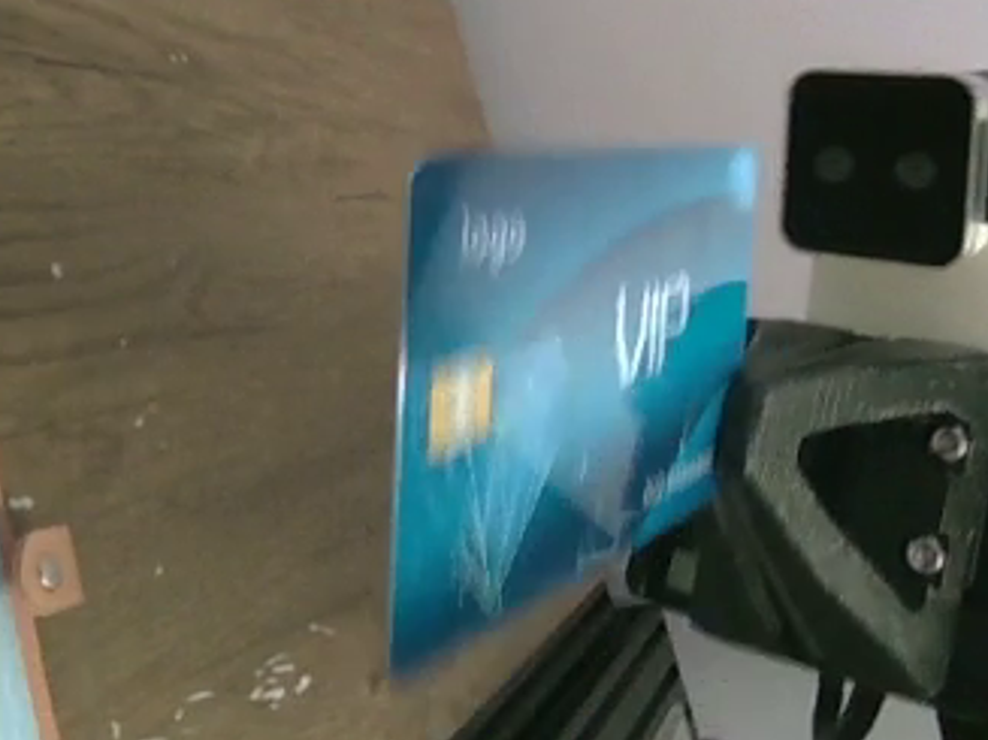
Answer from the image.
The blue card near x=578, y=279 has a depth from the camera of one hundred thirty-nine millimetres.
Relative to the jaws, the side-to-side position of the blue card near x=578, y=279 is nine millimetres to the right.
From the hand camera's perspective, the blue card near x=578, y=279 is offset from the gripper centerline by five millimetres up.
